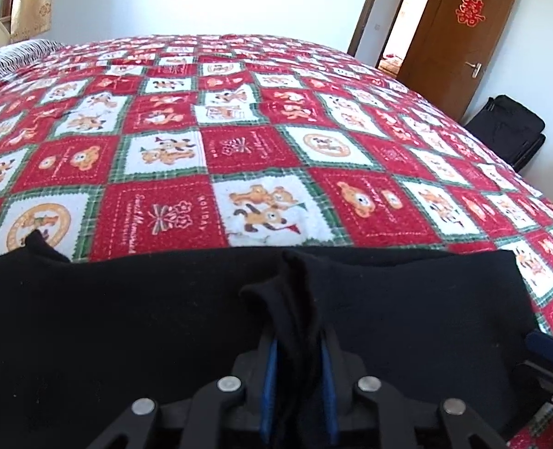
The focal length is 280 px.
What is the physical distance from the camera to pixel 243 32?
1830mm

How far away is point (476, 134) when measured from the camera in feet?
5.588

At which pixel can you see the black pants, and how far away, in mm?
[119, 337], 101 mm

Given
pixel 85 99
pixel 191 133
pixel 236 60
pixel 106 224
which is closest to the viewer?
pixel 106 224

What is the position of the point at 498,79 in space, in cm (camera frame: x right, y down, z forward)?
(179.5, -130.4, 157.6)

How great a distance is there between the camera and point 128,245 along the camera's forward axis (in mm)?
155

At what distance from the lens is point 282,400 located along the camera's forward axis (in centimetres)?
9.4

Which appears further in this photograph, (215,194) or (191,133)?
(191,133)

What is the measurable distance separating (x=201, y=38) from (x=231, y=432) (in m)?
1.191

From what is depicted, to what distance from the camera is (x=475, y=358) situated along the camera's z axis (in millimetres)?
122

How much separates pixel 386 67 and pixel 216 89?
451.6cm

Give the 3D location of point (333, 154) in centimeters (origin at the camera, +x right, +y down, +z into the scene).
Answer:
(5.8, -7.5, 28.7)

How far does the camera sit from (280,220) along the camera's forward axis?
7.79 inches

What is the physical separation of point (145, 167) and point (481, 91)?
2.661m

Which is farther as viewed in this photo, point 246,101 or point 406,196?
point 246,101

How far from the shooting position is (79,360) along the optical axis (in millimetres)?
89

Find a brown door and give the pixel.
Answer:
[455,33]

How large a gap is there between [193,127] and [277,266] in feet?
0.713

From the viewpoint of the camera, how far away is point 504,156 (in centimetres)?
148.3
